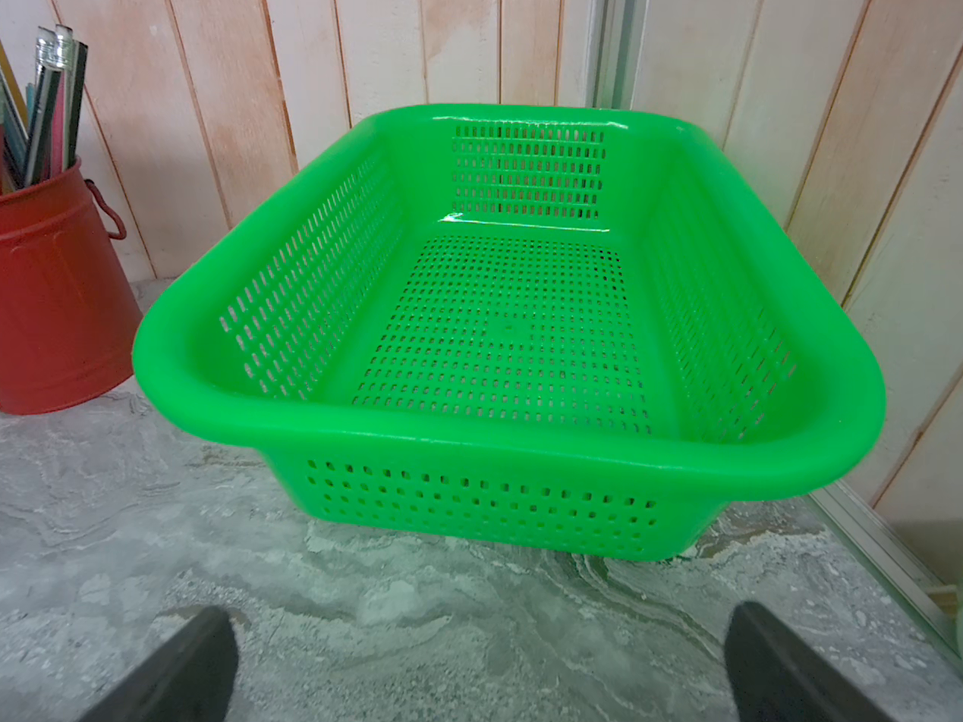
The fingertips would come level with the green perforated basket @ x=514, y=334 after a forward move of 9.9 inches.
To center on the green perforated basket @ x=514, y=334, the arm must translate right.
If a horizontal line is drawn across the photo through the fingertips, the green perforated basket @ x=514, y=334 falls above it.
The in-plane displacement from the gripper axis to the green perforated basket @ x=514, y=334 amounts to 0.7 inches right and 2.4 inches down.
